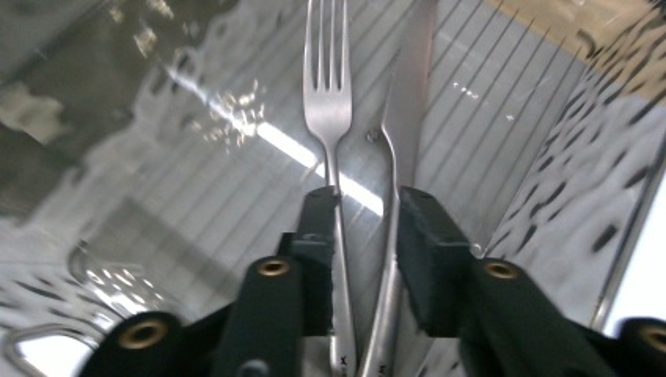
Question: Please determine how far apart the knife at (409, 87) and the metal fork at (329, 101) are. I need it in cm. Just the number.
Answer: 4.2

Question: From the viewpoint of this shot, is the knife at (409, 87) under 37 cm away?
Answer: yes

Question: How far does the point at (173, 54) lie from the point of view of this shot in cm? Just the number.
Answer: 17.0

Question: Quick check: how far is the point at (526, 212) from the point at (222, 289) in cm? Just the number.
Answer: 13.5

